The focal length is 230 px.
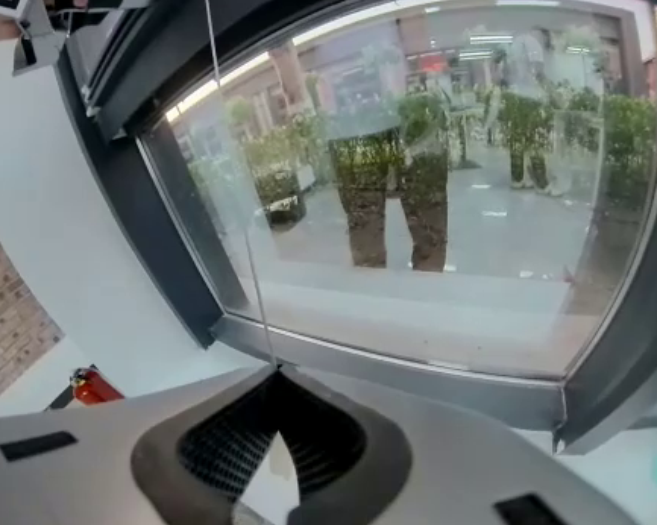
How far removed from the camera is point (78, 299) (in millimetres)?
311

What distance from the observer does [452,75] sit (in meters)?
0.208

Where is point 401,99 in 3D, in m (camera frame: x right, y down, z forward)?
(0.096, -0.194, 0.243)

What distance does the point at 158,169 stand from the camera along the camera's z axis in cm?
42.1

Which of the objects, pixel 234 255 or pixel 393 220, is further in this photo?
pixel 234 255

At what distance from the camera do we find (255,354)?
0.571m

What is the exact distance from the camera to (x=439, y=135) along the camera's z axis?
0.843ft

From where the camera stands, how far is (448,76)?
210 mm

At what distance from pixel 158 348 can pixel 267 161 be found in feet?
1.840

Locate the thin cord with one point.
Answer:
(210, 23)

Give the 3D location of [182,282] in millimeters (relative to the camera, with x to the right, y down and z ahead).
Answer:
(-383, 58, 529)

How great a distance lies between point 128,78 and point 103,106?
0.422 ft

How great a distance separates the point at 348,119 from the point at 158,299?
59.1 centimetres

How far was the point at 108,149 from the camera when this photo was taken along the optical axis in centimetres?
31.5

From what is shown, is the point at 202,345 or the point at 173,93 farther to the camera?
the point at 202,345

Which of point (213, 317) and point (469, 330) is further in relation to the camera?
point (213, 317)

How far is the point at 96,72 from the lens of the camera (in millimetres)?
182

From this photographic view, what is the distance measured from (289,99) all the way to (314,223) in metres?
0.214
